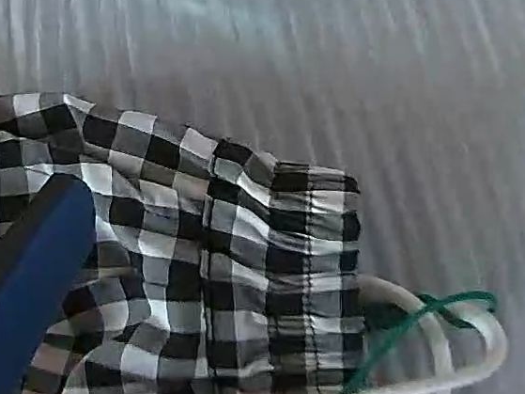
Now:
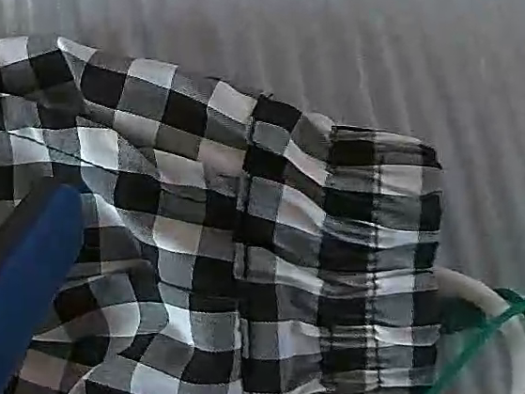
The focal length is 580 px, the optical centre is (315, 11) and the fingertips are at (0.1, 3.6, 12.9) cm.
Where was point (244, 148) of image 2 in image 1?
[208, 179]
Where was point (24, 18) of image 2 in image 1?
[34, 78]
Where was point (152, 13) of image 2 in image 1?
[138, 76]
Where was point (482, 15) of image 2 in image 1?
[404, 73]
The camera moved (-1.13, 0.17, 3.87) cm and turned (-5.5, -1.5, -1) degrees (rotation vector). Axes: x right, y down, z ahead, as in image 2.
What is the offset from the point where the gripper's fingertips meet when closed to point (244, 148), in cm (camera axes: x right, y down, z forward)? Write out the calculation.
Match in image 1: (208, 179)
Lens distortion: too large to triangulate
Estimated depth ≈ 12.0 cm
Right of the camera = (x − centre x) × depth / focal length = (244 − 315) × 12.0 / 580 = -1.5 cm
Down from the camera = (y − centre y) × depth / focal length = (148 − 11) × 12.0 / 580 = 2.8 cm
Offset = (right, down, depth) − fingertips = (-1.5, 2.8, 12.0) − (0.1, 3.6, 12.9) = (-1.6, -0.8, -0.9) cm
If I closed now, would that point be between the fingertips? yes
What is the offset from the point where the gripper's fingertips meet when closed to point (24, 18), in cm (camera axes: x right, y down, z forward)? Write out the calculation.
Match in image 1: (34, 78)
Lens distortion: too large to triangulate
Estimated depth ≈ 14.7 cm
Right of the camera ≈ -8.1 cm
Down from the camera ≈ 0.2 cm
Offset = (right, down, depth) − fingertips = (-8.1, 0.2, 14.7) − (0.1, 3.6, 12.9) = (-8.2, -3.4, 1.8) cm
If I closed now, would that point be between the fingertips? no
